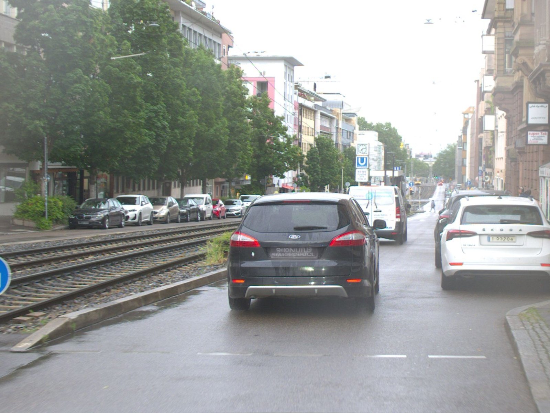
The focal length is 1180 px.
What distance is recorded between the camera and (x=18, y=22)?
6070cm

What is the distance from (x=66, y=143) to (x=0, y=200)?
38.2 feet

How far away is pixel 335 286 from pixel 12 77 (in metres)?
42.3

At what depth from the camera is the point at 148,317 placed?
14.8 meters

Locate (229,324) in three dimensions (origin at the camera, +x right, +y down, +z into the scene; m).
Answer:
(-0.52, 1.33, 13.46)

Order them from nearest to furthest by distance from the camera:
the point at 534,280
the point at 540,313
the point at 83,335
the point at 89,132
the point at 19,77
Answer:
the point at 83,335
the point at 540,313
the point at 534,280
the point at 19,77
the point at 89,132

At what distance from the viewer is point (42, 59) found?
174 feet

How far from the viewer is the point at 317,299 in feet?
43.8

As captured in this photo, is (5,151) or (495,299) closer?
(495,299)

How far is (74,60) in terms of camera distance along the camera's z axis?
5443 cm

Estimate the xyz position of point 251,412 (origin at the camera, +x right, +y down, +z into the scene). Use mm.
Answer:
(-165, 1446, 8346)

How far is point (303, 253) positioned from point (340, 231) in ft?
1.65

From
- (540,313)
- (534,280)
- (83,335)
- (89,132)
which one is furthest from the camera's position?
(89,132)

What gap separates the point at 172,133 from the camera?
70250 mm

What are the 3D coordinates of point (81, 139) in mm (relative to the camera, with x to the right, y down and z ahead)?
(-9099, -3126, 55408)

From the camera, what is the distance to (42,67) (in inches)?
2098

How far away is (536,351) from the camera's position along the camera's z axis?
10.7 metres

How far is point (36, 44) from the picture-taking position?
2207 inches

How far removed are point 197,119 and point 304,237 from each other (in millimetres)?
62956

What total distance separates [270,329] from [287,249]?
93 centimetres

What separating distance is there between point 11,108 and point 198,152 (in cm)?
2651

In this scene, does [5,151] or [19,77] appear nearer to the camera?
[19,77]

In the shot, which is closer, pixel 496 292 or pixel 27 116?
pixel 496 292
